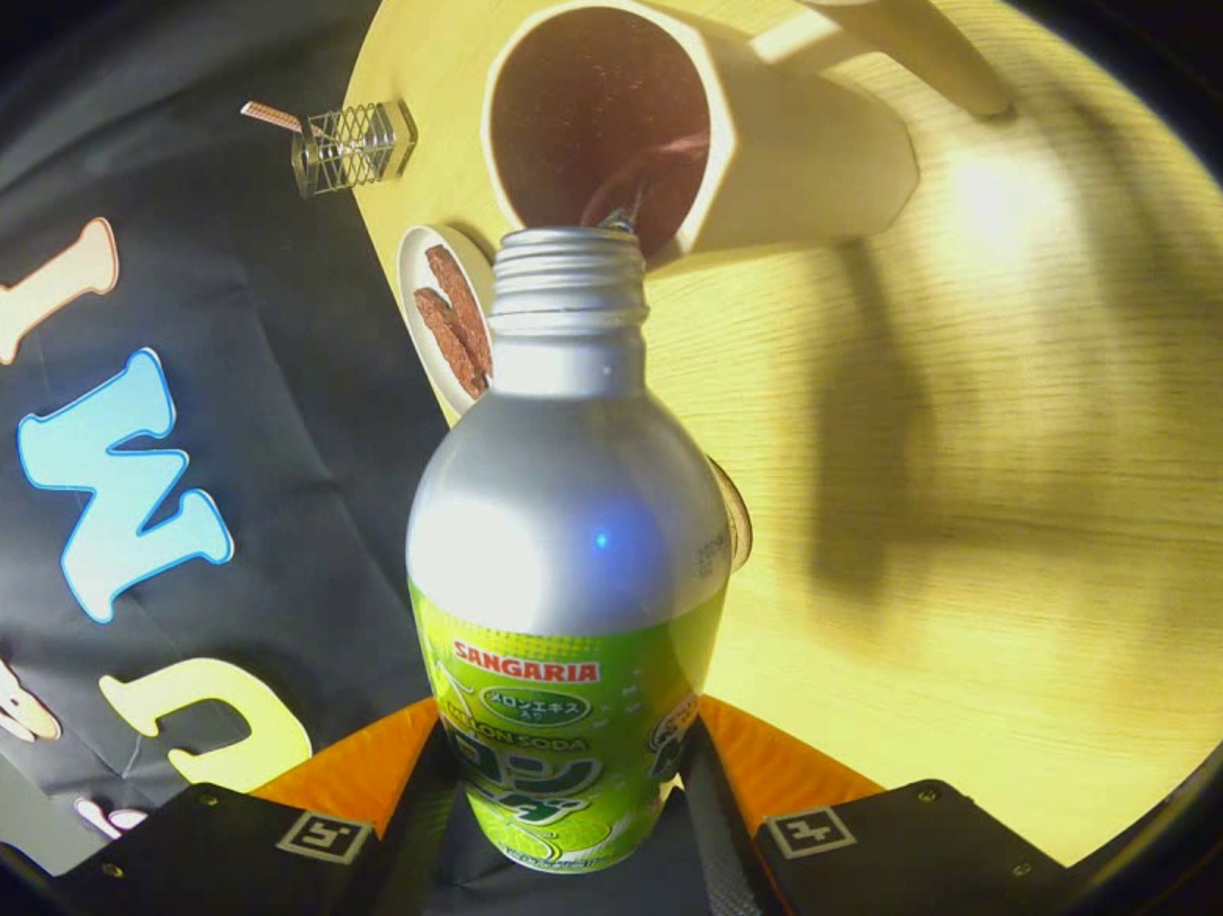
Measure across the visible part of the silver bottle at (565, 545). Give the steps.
True span ≈ 5.8 cm
Opposite edges: (415, 497), (725, 596)
Span in the image = √((725 − 415)² + (596 − 497)²) = 325 px
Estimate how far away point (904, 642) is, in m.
0.21
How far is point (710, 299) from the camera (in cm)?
21.5
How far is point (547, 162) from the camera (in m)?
0.12
